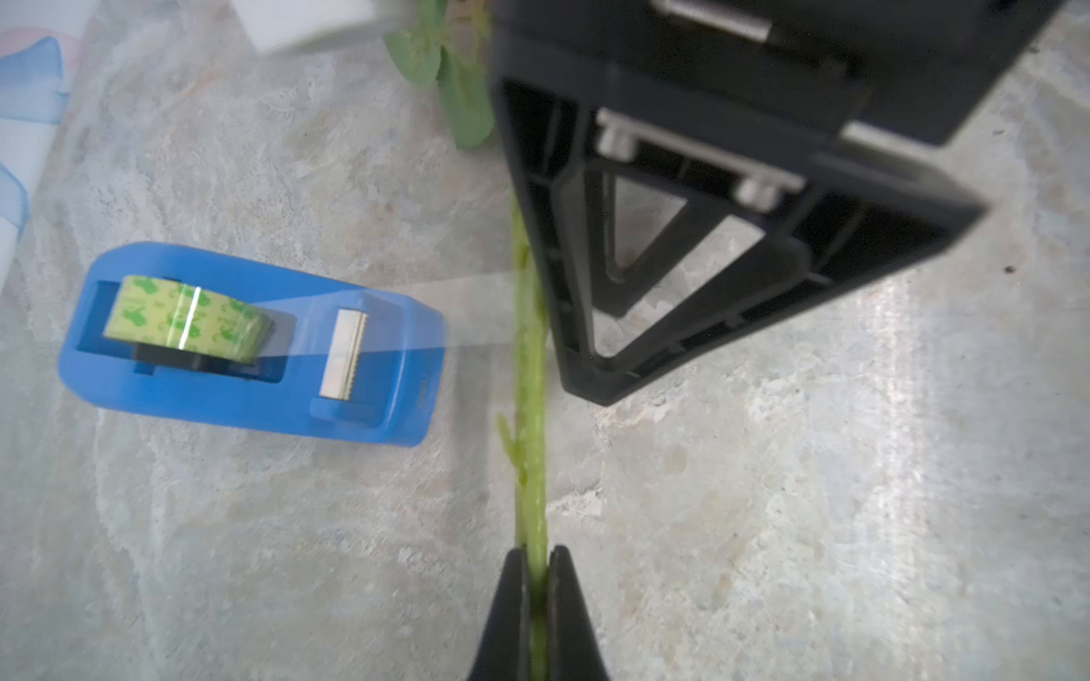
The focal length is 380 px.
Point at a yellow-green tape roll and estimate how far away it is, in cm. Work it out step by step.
Position in the image: (164, 313)
Edge pixels: (183, 349), (195, 287)
Apparent size = √((195 - 183)² + (349 - 287)²) = 63 px
Actual size ≈ 1.8 cm
Depth = focal length × actual size / apparent size = 380 × 1.8 / 63 = 10.9 cm
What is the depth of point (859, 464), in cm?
12.0
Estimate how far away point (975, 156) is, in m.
0.13
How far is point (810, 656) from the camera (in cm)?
11.3
